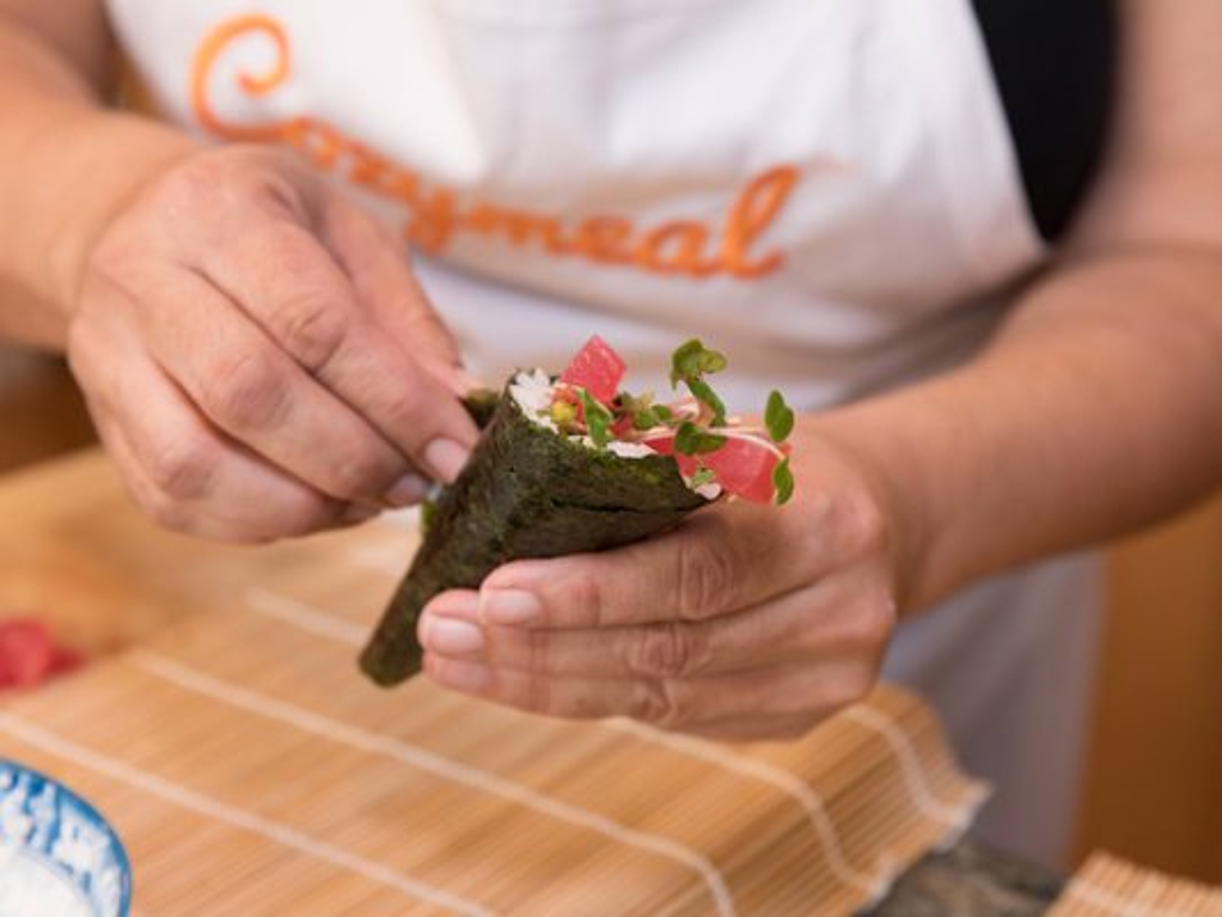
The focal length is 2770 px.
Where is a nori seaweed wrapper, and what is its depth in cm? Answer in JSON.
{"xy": [521, 516], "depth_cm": 62.0}
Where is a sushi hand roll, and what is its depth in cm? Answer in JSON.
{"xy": [581, 480], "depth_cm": 60.0}
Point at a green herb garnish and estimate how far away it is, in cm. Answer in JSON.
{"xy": [695, 372], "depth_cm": 58.1}
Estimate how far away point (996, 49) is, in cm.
79.5
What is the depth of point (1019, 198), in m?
0.813
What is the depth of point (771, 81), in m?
0.785
